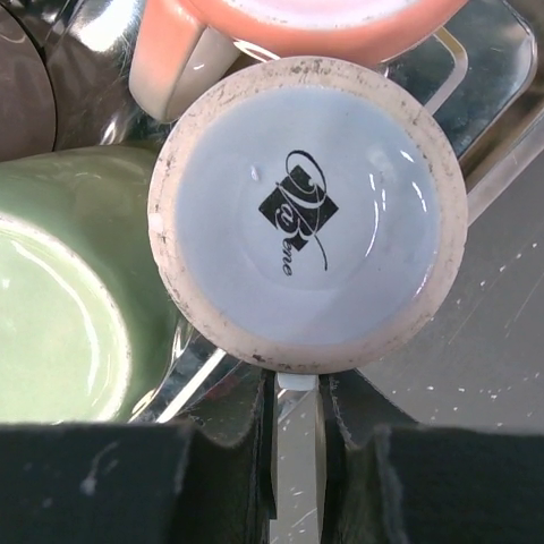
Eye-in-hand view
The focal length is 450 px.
(1) How wide must the gripper open to fit around the white mug @ (307, 217)?
Solution: Looks like 65 millimeters.
(2) Camera distance of the white mug @ (307, 217)?
Solution: Estimated at 96 millimeters.
(3) Can you tell how far the pink mug @ (303, 23) is from the camera?
Solution: Close to 89 millimeters.
